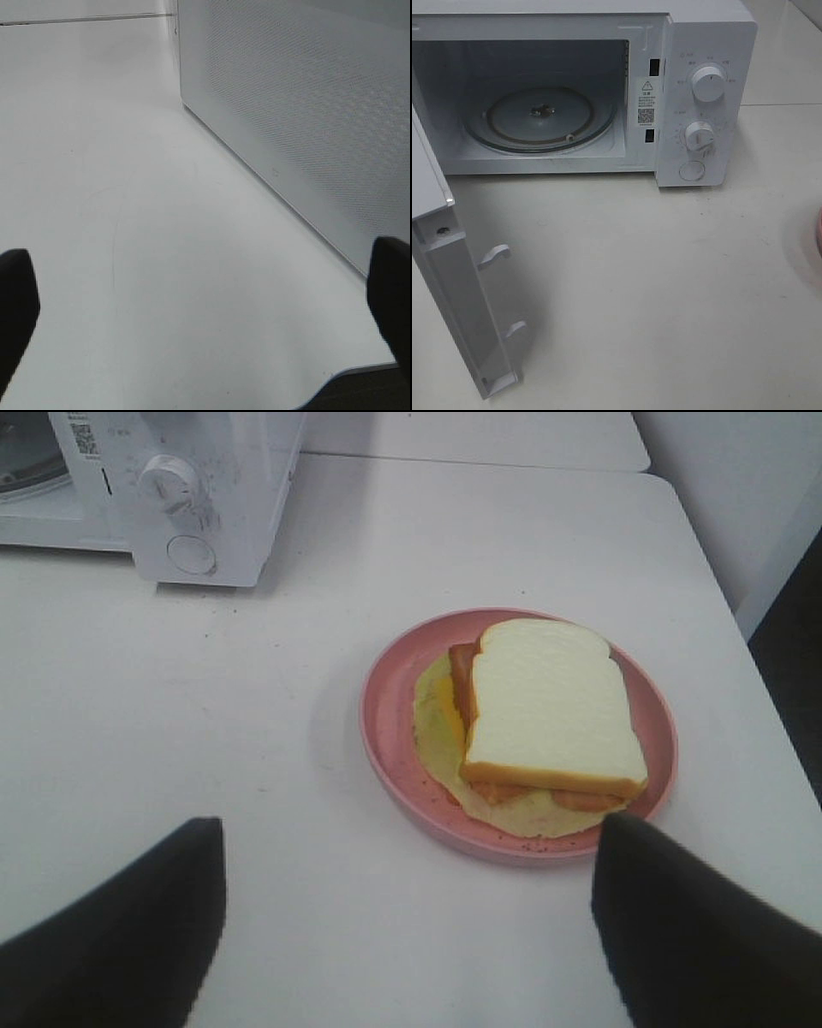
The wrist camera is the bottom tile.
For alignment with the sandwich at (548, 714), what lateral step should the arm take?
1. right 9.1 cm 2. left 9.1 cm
1.
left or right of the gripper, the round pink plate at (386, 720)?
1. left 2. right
1.
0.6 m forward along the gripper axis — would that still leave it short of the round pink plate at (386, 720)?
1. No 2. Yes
1.
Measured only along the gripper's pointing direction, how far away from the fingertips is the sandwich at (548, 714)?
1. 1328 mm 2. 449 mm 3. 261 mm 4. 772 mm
3.
